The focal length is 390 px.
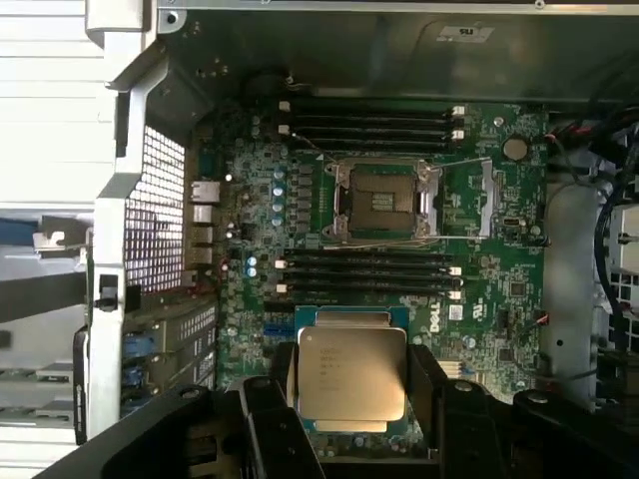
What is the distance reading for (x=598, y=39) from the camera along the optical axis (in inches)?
8.92

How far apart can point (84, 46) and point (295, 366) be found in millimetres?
405

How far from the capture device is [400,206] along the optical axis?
347 mm

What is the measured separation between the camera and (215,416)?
0.099 m

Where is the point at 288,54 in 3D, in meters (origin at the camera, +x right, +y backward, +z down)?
(-0.021, -0.272, -0.132)

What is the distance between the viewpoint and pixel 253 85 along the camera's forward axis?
0.327 metres

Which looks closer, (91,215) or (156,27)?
(156,27)

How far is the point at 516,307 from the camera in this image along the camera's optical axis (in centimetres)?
34.5

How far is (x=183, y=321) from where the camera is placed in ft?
0.901

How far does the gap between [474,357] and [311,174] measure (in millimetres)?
218

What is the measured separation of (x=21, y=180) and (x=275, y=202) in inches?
10.19

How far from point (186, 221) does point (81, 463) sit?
26.6 centimetres

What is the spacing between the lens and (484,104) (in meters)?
0.346

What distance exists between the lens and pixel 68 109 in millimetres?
382

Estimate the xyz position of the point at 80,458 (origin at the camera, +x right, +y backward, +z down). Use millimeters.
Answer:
(-45, -74, 41)

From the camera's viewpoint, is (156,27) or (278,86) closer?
(156,27)

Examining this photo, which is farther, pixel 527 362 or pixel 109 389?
pixel 527 362

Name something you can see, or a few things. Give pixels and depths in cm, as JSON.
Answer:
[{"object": "cpu", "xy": [350, 375], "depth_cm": 14.1}]
